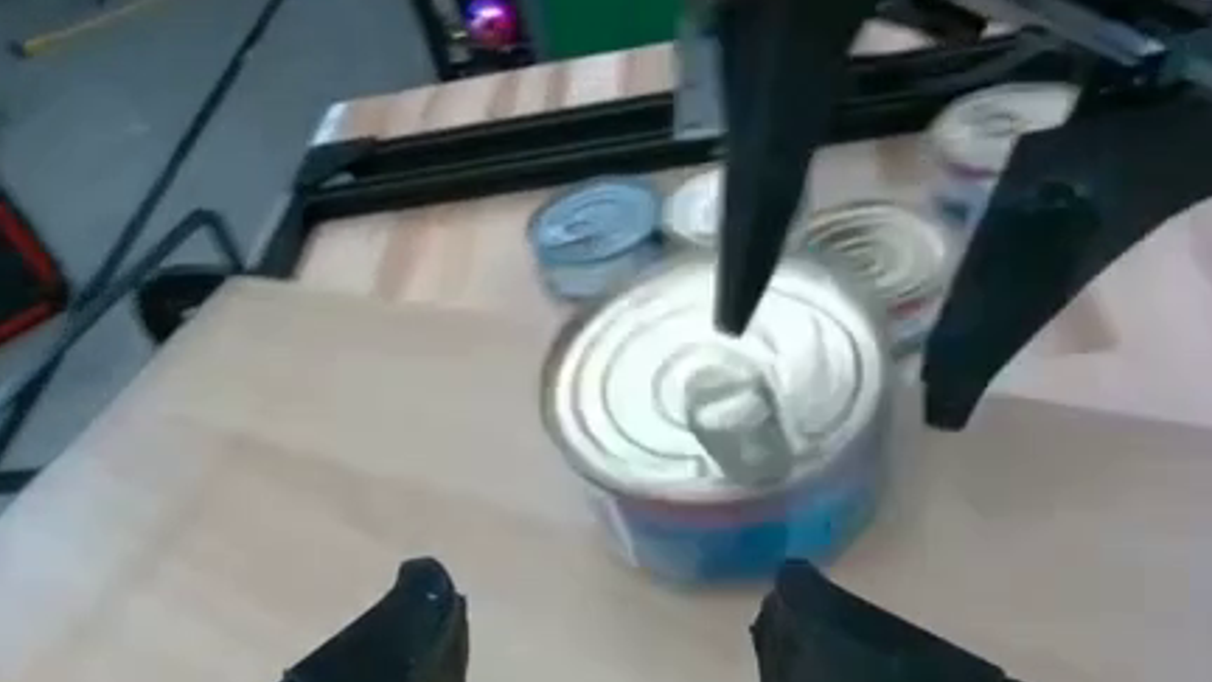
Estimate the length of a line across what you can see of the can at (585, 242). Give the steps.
True size ≈ 7.7 cm
Edge pixels: (536, 259), (658, 218)
Size in the image = √((658 − 536)² + (259 − 218)²) = 129 px
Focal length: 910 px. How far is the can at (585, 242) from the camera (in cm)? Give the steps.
Depth = focal length × true size / size in the image = 910 × 7.7 / 129 = 54.3 cm
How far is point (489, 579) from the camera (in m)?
0.251
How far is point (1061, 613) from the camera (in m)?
0.204
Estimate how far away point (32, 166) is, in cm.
313.7
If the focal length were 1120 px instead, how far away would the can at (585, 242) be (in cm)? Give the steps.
Depth = focal length × true size / size in the image = 1120 × 7.7 / 129 = 66.9 cm
